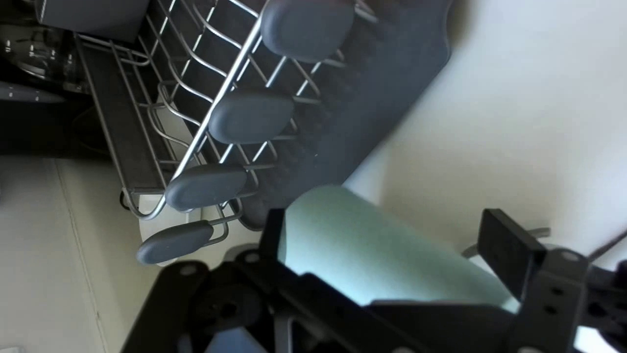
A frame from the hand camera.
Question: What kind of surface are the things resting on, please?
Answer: They are on a pale, off-white countertop.

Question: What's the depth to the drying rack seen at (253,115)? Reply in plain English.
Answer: Somewhere near 0.210 m.

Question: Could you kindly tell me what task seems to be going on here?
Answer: Handling a pale green item by a dish rack

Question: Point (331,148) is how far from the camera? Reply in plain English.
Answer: It's about 0.281 m away.

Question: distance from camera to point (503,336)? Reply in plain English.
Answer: I'd estimate 0.078 m.

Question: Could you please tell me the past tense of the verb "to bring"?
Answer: Brought

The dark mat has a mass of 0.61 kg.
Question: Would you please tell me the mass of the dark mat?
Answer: The dark mat has a mass of 0.61 kg.

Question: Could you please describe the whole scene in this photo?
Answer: A black gripper is at the bottom of the view, with a smooth, pale green object between its fingers. Beyond it, a metal wire dish rack with rounded grey pieces along its edge stands on a dark mat. The mat lies on a pale, plain surface.

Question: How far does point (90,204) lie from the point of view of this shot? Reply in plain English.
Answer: 0.548 m.

